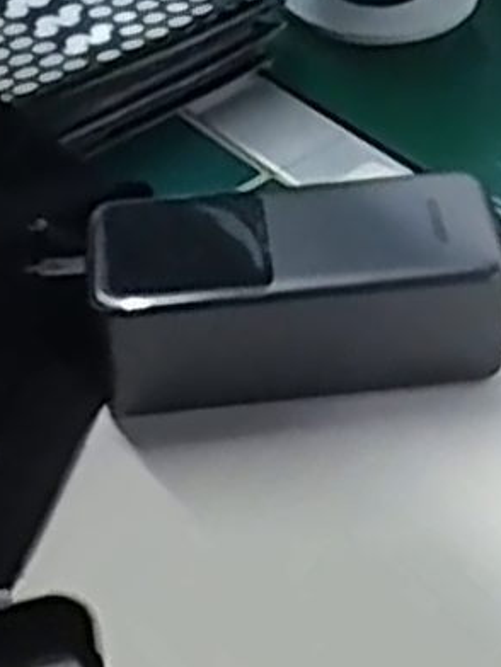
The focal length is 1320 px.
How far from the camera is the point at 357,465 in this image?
16.28 inches

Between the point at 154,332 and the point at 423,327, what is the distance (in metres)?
0.08

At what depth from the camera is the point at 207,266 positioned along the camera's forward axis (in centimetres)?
40.3

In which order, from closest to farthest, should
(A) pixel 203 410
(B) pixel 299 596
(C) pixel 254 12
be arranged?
(B) pixel 299 596
(A) pixel 203 410
(C) pixel 254 12

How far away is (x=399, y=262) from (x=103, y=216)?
0.10 meters

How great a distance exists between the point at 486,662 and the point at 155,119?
10.60 inches

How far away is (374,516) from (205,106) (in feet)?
0.72

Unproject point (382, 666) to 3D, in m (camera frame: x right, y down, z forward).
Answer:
(0.036, 0.091, 0.362)

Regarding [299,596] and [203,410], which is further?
[203,410]

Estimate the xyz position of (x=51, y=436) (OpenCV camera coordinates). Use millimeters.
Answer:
(-61, 32, 415)

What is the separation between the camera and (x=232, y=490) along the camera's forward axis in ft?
1.34

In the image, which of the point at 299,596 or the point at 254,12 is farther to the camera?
the point at 254,12

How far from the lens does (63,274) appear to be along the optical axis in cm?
42.5

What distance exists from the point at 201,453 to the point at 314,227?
3.16 inches

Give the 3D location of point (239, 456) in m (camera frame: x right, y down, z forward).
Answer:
(-0.003, 0.039, 0.419)

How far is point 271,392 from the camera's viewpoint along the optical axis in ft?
1.41

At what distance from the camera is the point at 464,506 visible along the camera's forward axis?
398 mm

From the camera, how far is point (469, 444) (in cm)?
41.5

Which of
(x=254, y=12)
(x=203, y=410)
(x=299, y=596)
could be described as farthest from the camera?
(x=254, y=12)

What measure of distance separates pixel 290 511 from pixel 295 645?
0.159ft

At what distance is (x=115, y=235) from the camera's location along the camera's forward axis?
16.29 inches

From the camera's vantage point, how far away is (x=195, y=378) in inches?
16.68
